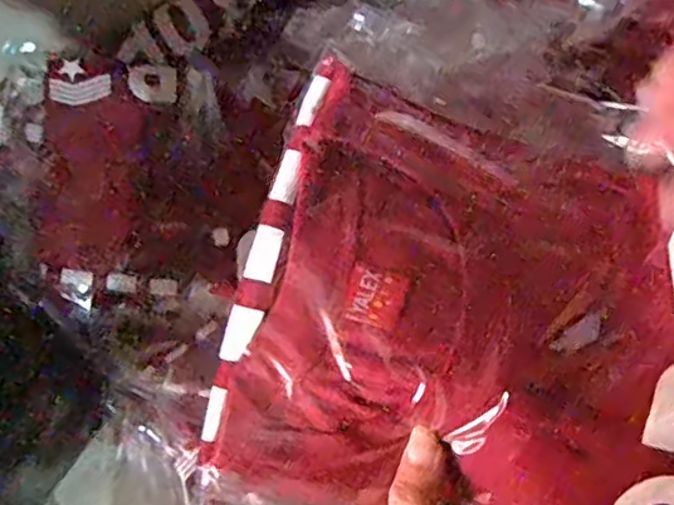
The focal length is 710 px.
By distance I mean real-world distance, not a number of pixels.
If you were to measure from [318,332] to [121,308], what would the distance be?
1.242 ft

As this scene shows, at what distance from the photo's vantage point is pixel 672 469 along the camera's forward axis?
11.96 inches

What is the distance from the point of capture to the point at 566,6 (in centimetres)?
87.3

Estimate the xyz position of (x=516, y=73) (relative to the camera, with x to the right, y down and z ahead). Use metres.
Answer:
(0.202, -0.201, 0.800)

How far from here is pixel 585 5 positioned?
87.5 centimetres

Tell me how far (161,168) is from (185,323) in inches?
5.66

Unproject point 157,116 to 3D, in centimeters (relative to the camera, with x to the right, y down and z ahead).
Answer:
(-16.6, -12.6, 68.3)

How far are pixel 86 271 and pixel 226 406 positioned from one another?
0.343 meters

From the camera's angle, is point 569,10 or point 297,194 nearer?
point 297,194

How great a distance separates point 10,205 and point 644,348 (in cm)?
52.9

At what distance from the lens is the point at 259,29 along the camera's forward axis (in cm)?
75.5

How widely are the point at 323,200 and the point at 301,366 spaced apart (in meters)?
0.073

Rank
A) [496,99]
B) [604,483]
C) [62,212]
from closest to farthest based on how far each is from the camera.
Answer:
[604,483] → [62,212] → [496,99]

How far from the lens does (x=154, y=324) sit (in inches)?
25.31

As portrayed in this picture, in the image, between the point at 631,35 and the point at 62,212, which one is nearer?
the point at 62,212

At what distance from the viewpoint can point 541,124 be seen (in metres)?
0.811

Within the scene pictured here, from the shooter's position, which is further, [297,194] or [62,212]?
[62,212]

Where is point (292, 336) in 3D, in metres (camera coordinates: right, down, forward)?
(-0.019, 0.036, 0.304)

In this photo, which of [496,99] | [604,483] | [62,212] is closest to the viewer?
[604,483]

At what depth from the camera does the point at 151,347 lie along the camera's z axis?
25.52 inches

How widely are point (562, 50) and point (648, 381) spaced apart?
0.584 m

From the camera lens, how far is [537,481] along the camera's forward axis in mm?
304

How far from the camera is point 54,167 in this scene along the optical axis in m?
0.650
